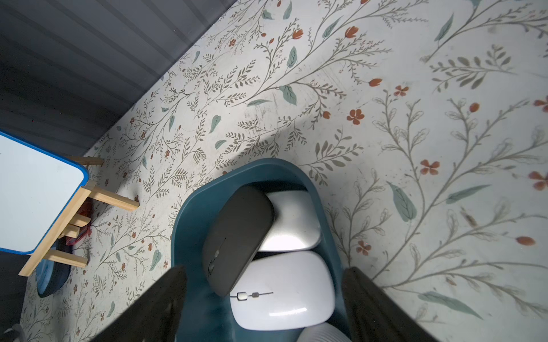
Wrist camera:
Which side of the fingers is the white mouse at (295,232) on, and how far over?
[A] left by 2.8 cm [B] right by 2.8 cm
B
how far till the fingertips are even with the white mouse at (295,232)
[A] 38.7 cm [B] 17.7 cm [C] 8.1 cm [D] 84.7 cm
C
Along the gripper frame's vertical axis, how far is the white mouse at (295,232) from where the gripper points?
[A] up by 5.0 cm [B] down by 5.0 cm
B
